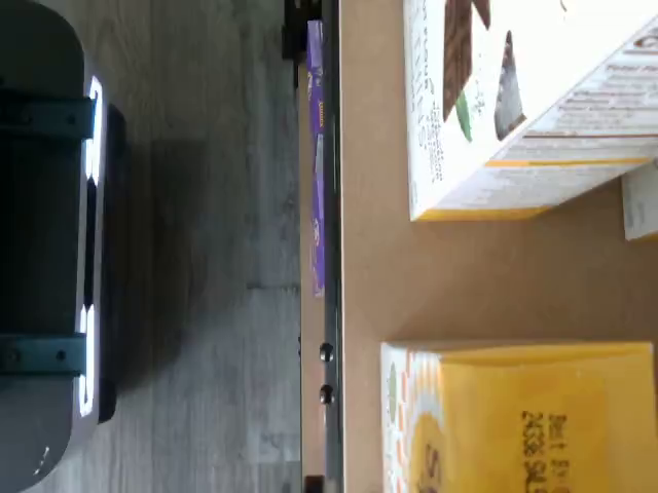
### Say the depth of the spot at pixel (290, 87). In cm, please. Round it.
103 cm from the camera.

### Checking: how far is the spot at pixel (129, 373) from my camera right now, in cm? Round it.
Estimated at 95 cm.

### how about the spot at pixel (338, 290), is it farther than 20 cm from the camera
yes

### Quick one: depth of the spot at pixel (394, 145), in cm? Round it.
Approximately 27 cm.

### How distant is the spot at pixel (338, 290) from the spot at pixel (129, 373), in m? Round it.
It comes to 0.76 m.

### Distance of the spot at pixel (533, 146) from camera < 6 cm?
no

